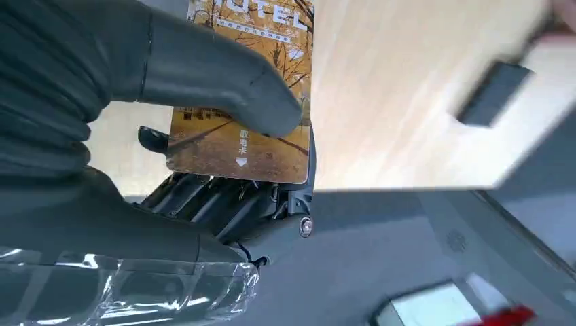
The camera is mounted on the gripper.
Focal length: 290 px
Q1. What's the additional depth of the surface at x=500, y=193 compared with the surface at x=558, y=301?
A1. Looks like 4.1 feet.

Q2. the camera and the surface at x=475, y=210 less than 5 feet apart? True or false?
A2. true

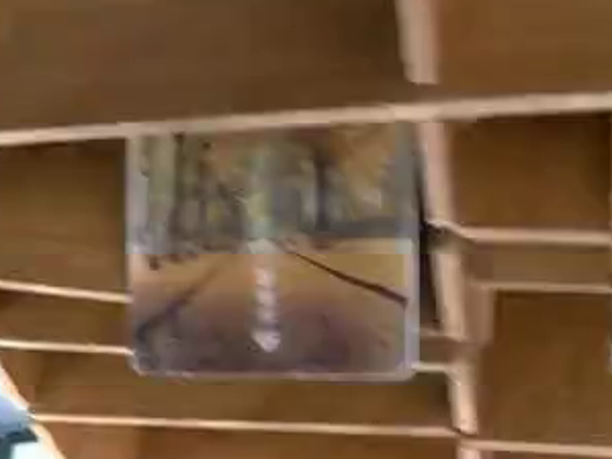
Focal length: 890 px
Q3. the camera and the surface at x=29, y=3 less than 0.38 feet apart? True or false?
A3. false

